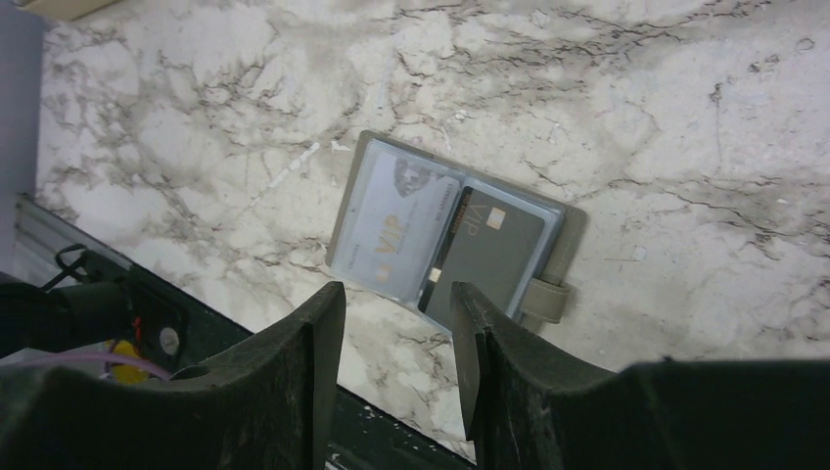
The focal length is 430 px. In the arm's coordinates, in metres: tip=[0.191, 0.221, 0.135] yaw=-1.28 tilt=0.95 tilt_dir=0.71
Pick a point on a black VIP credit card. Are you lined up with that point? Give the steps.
Black VIP credit card: pixel (491, 240)
Where the gripper would land, going straight down: (497, 263)
Offset right in the image ≈ -0.003 m
Offset up in the image ≈ 0.014 m
Image right, in the arm's axes = (cos(yaw), sin(yaw)) = (cos(-1.28), sin(-1.28)) = (0.287, -0.958)
Image up, in the arm's axes = (-sin(yaw), cos(yaw)) = (0.958, 0.287)
Move = offset right * image right + offset up * image up = -0.003 * (0.287, -0.958) + 0.014 * (0.958, 0.287) = (0.013, 0.007) m
Goal = tip + move = (0.191, 0.221) + (0.013, 0.007) = (0.204, 0.228) m
Length of the move = sqrt(0.013^2 + 0.007^2) = 0.015 m
Lined up (within 0.02 m)? 0.015 < 0.02, so yes
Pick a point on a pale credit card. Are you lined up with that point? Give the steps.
Pale credit card: pixel (382, 258)
Where the gripper would land, going straight down: (497, 263)
Offset right in the image ≈ -0.077 m
Offset up in the image ≈ 0.000 m
Image right, in the arm's axes = (cos(yaw), sin(yaw)) = (cos(-1.28), sin(-1.28)) = (0.287, -0.958)
Image up, in the arm's axes = (-sin(yaw), cos(yaw)) = (0.958, 0.287)
Move = offset right * image right + offset up * image up = -0.077 * (0.287, -0.958) + 0.000 * (0.958, 0.287) = (-0.022, 0.074) m
Goal = tip + move = (0.191, 0.221) + (-0.022, 0.074) = (0.169, 0.295) m
Length of the move = sqrt((-0.022)^2 + 0.074^2) = 0.077 m
Lined up (within 0.02 m)? 0.077 >= 0.02, so no
